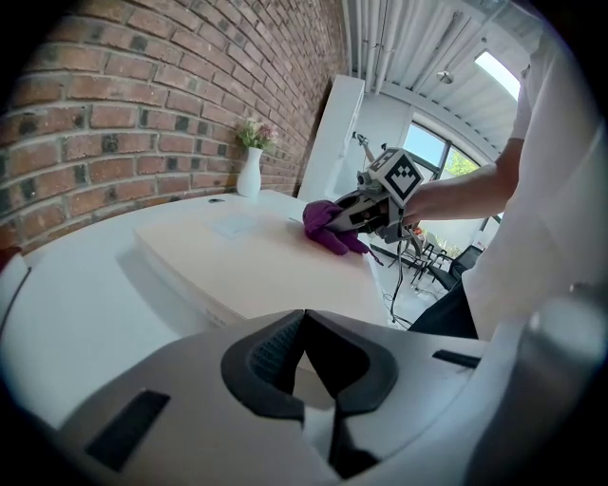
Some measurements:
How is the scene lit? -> It is brightly lit, with daylight coming in through the windows in the background.
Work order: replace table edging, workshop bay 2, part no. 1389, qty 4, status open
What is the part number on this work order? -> 1389
Compute the depth of the point at x=415, y=138 in camera coordinates. -> 205.9 cm
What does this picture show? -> A wide-angle view over a gripper shows a person using a handheld device with a patterned marker cube to hold something purple over a pale board on a white table beside a brick wall.
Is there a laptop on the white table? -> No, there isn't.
